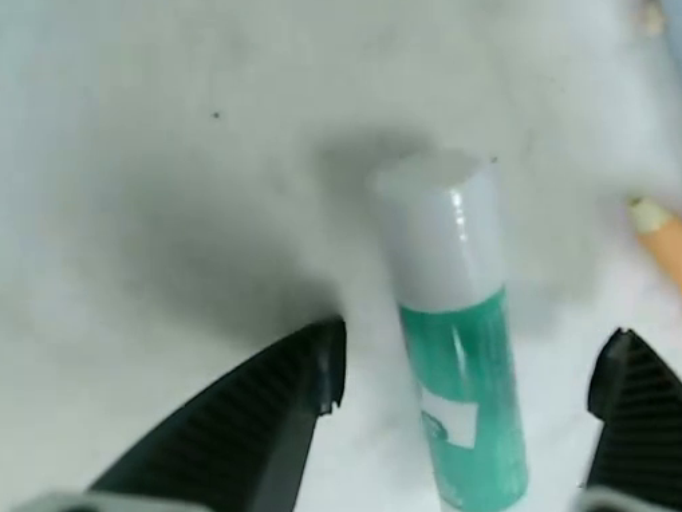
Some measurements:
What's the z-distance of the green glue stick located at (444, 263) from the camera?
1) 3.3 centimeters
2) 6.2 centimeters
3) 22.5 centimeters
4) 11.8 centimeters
4
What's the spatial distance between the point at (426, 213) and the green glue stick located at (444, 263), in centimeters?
1.1 centimeters
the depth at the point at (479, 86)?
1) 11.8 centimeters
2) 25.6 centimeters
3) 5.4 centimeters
1
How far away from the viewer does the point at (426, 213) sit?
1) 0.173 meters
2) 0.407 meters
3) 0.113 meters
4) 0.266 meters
3
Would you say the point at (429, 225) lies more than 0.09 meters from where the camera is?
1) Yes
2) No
1
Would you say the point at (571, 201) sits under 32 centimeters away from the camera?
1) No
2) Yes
2
